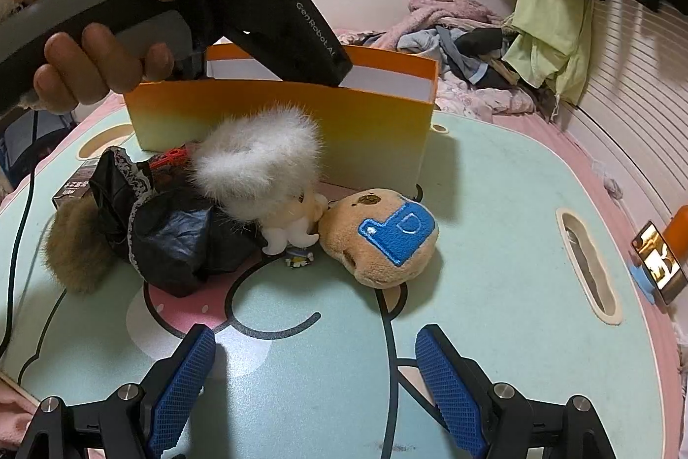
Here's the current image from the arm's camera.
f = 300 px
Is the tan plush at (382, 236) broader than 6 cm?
no
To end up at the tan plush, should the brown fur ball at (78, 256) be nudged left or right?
right
